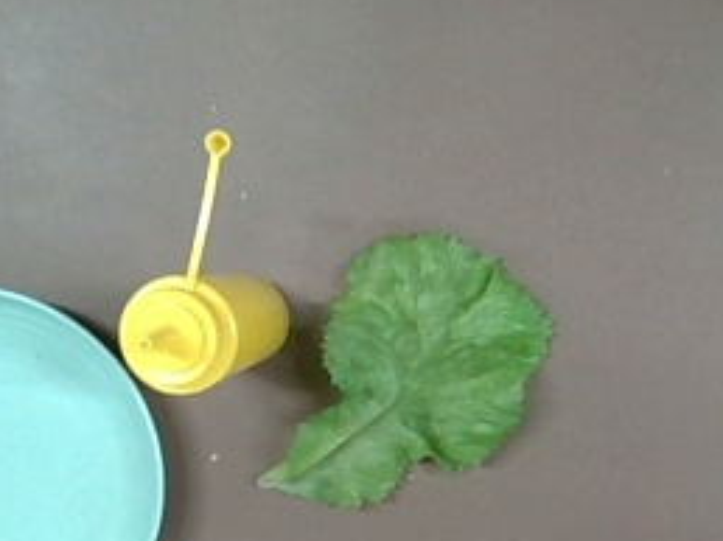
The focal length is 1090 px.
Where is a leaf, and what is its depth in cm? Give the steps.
Location: (435, 334)
Edge pixels: (368, 502), (473, 251)
Size in the image = √((473 - 368)² + (502 - 251)²) = 272 px
Actual size ≈ 14.2 cm
Depth = focal length · actual size / size in the image = 1090 · 14.2 / 272 = 56.9 cm
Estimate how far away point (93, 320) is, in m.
0.57
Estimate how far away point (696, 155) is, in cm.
56.0
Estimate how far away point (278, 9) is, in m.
0.55
